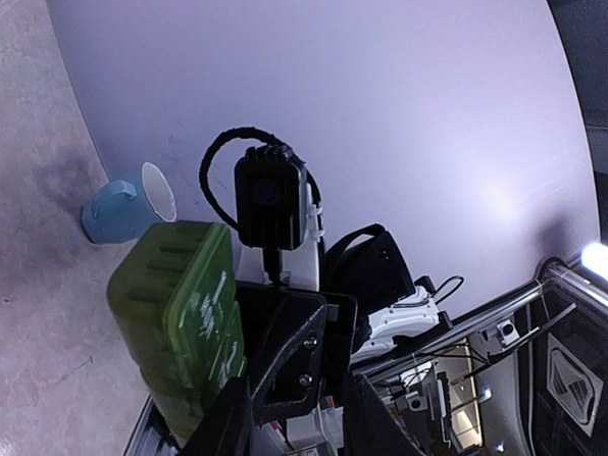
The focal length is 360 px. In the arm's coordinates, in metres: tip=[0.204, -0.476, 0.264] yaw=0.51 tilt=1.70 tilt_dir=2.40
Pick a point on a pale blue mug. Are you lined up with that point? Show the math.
Pale blue mug: at (136, 201)
Going straight down, the gripper lands at: (184, 424)
Offset right in the picture ≈ -0.102 m
Offset up in the picture ≈ 0.298 m
Picture right, in the arm's axes = (cos(yaw), sin(yaw)) = (cos(0.51), sin(0.51)) = (0.873, 0.488)
Picture up, in the arm's axes = (-sin(yaw), cos(yaw)) = (-0.488, 0.873)
Move = offset right × picture right + offset up × picture up = -0.102 × (0.873, 0.488) + 0.298 × (-0.488, 0.873) = (-0.234, 0.210) m
New position = tip + move = (0.204, -0.476) + (-0.234, 0.210) = (-0.030, -0.266) m
Distance to move = √((-0.234)² + 0.210²) = 0.314 m
Lined up (within 0.02 m)? 0.314 ≥ 0.02, so no
